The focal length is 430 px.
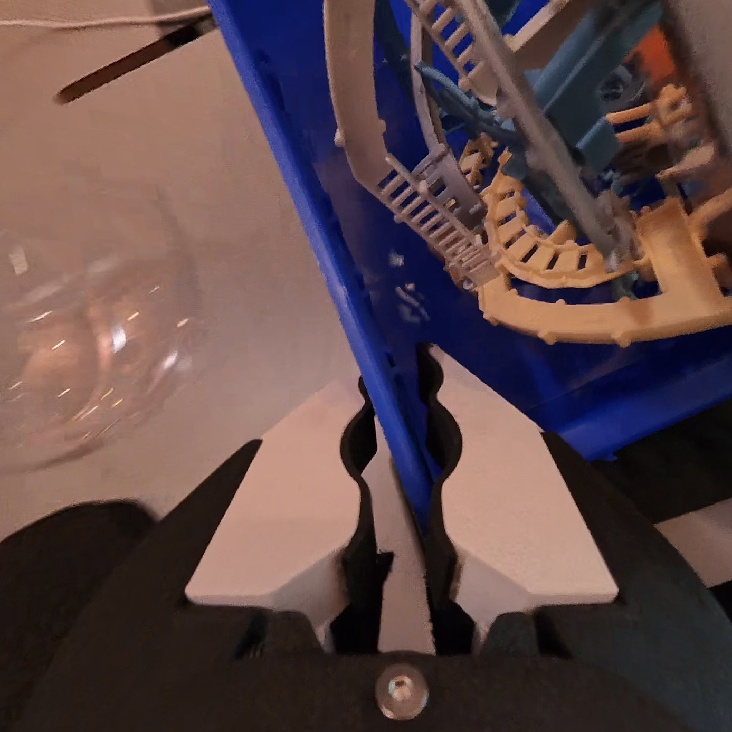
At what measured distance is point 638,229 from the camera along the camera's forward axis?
0.109m

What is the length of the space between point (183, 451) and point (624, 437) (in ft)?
0.991

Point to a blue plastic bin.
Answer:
(280, 109)

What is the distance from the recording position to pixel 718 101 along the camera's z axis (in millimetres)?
60

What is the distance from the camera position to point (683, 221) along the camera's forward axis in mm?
102

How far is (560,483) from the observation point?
0.077 meters

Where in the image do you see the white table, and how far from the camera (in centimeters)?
(118, 135), 43.6 centimeters

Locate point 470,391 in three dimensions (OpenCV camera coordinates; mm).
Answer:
(28, 7, 106)

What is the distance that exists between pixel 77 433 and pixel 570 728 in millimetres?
407

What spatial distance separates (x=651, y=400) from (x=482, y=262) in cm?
8.8

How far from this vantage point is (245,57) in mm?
123

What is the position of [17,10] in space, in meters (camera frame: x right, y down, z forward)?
(-0.359, -0.369, 0.519)

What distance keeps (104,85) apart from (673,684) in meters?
0.586

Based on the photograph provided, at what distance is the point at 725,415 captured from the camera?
22.7 centimetres

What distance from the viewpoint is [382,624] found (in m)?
0.267

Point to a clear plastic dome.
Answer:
[62,316]

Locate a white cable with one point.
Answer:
[35,22]

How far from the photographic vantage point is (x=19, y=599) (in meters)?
0.295
